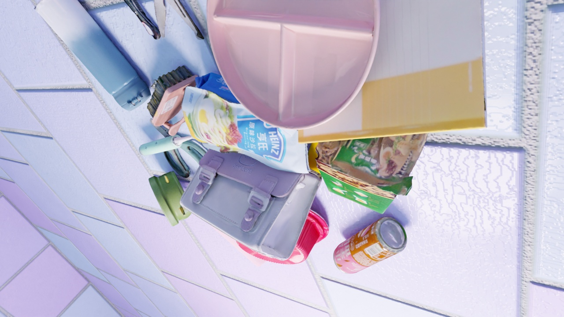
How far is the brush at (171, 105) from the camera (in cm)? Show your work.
Opposite edges: (185, 65), (164, 135)
True size across the line of sight ≈ 12.4 cm
Size in the image = sqrt((185 - 164)^2 + (135 - 65)^2) = 73 px
Focal length ≈ 400 px
Depth = focal length * true size / size in the image = 400 * 12.4 / 73 = 67.9 cm
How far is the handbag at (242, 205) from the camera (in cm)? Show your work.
Opposite edges: (193, 176), (306, 221)
True size across the line of sight ≈ 19.2 cm
Size in the image = sqrt((306 - 193)^2 + (221 - 176)^2) = 122 px
Depth = focal length * true size / size in the image = 400 * 19.2 / 122 = 63.0 cm
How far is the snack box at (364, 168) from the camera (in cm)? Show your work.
Opposite edges: (315, 149), (422, 149)
True size across the line of sight ≈ 13.3 cm
Size in the image = 422 - 315 = 107 px
Depth = focal length * true size / size in the image = 400 * 13.3 / 107 = 49.7 cm
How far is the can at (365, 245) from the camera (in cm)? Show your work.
Opposite edges: (336, 265), (403, 228)
True size across the line of sight ≈ 12.8 cm
Size in the image = sqrt((403 - 336)^2 + (265 - 228)^2) = 77 px
Depth = focal length * true size / size in the image = 400 * 12.8 / 77 = 66.5 cm
